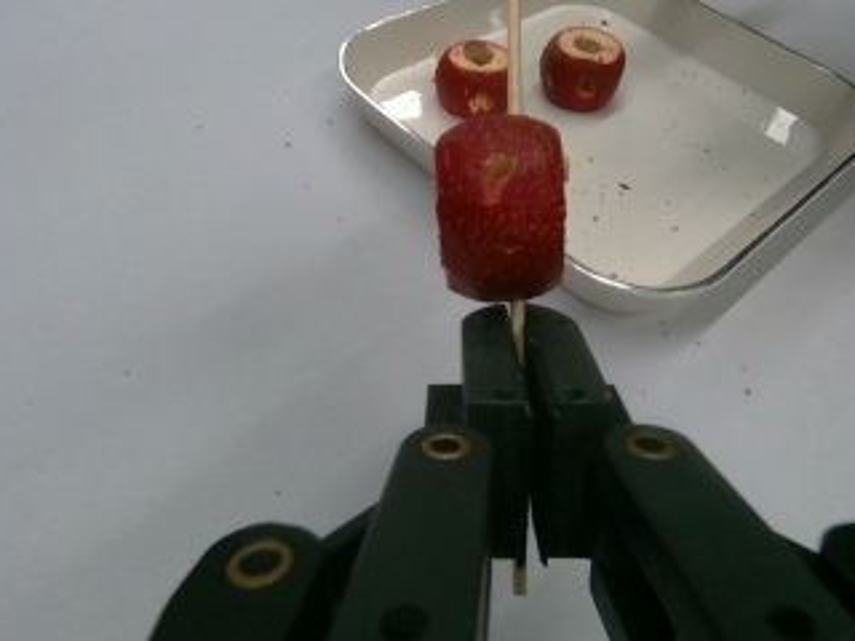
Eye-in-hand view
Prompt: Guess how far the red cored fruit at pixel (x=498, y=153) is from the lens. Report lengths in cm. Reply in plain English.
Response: The camera is separated from the red cored fruit at pixel (x=498, y=153) by 7.4 cm.

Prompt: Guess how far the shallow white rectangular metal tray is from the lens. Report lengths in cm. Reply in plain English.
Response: The camera is separated from the shallow white rectangular metal tray by 20.8 cm.

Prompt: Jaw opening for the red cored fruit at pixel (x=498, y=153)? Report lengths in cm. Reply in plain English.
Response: The physical width of the red cored fruit at pixel (x=498, y=153) comes out to 1.7 cm.

